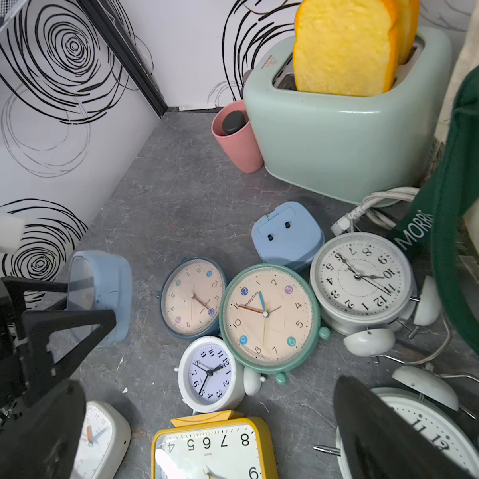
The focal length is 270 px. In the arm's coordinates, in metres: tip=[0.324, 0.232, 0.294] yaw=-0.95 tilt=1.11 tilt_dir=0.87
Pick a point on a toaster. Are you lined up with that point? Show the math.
Toaster: pixel (345, 147)
Where the gripper would land, going straight down: (321, 419)
Offset right in the picture ≈ 0.097 m
Offset up in the picture ≈ 0.245 m
Picture right, in the arm's axes = (cos(yaw), sin(yaw)) = (cos(-0.95), sin(-0.95)) = (0.582, -0.813)
Picture up, in the arm's axes = (-sin(yaw), cos(yaw)) = (0.813, 0.582)
Move = offset right × picture right + offset up × picture up = 0.097 × (0.582, -0.813) + 0.245 × (0.813, 0.582) = (0.256, 0.064) m
Goal = tip + move = (0.324, 0.232) + (0.256, 0.064) = (0.580, 0.296) m
Distance to move = √(0.256² + 0.064²) = 0.264 m
Lined up (within 0.02 m)? 0.264 ≥ 0.02, so no
